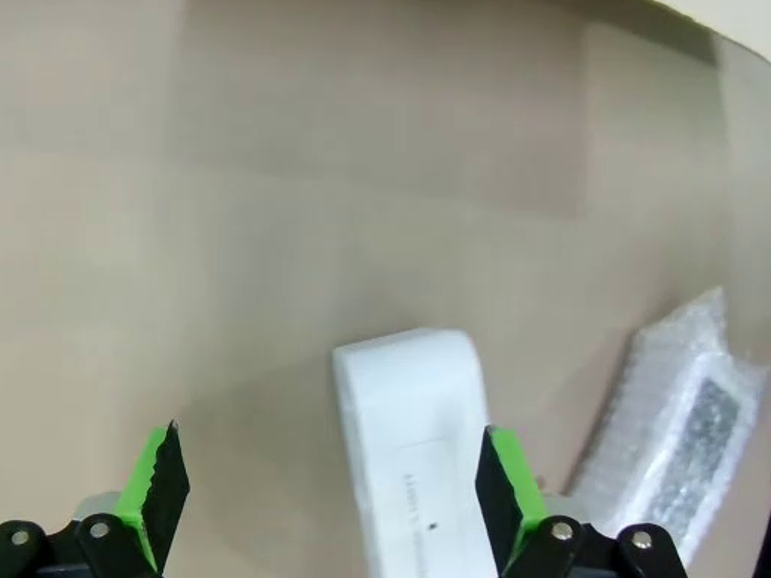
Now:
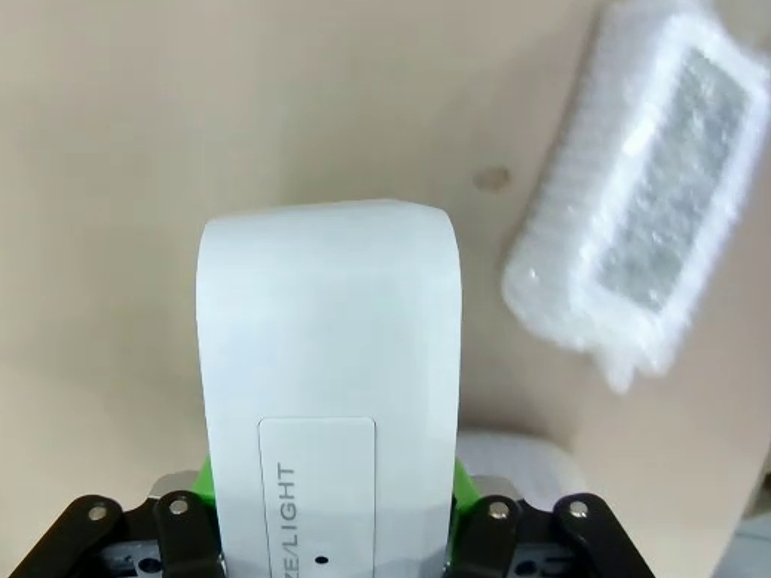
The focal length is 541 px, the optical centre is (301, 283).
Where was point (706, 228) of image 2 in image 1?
[698, 519]
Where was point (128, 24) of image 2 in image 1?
[224, 321]
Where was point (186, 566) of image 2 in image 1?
on the gripper
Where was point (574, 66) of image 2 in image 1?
[603, 387]
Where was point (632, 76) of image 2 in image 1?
[659, 412]
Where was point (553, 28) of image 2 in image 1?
[591, 357]
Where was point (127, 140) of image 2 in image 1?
[209, 435]
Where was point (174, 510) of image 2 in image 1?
on the gripper
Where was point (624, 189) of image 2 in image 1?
[643, 505]
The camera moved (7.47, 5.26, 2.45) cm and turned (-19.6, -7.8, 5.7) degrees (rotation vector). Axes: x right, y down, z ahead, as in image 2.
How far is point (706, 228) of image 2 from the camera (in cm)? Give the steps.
Same point in image 1: (698, 519)
Lens distortion: too large to triangulate
Estimated depth ≈ 17.9 cm
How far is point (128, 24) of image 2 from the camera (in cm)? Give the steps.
Same point in image 1: (224, 321)
Lens distortion: too large to triangulate
Estimated depth ≈ 21.9 cm
